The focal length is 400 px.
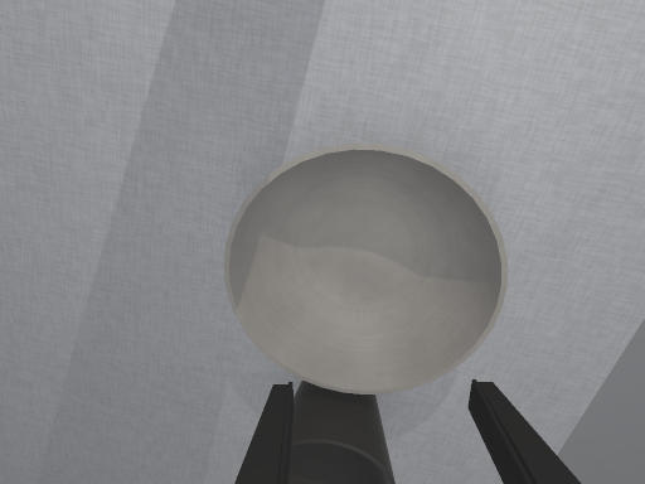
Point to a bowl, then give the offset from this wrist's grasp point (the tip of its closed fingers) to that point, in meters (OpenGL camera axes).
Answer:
(365,269), offset (0.010, 0.030, -0.133)

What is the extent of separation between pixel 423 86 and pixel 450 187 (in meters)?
0.060

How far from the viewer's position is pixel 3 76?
241 mm

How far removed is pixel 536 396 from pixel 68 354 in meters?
0.361

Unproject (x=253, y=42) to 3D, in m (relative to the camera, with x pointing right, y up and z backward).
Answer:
(-0.037, 0.109, -0.216)

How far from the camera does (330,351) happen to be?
0.840 ft

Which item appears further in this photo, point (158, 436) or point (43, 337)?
point (158, 436)

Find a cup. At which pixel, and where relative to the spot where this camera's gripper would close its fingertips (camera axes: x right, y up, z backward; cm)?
(342, 429), offset (-0.7, -5.9, -10.4)

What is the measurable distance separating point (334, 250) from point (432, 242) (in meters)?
0.061

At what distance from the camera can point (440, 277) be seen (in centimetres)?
24.3

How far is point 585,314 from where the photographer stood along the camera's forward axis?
25.4cm

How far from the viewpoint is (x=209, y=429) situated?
0.337 meters

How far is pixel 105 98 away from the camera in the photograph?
238 millimetres

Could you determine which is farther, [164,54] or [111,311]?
[111,311]

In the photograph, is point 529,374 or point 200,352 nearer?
point 529,374

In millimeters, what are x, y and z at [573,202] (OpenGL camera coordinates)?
(144, 23, -228)

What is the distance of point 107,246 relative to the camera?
0.914 ft

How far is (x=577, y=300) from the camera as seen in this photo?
0.825ft

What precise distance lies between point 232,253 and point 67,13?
0.537ft
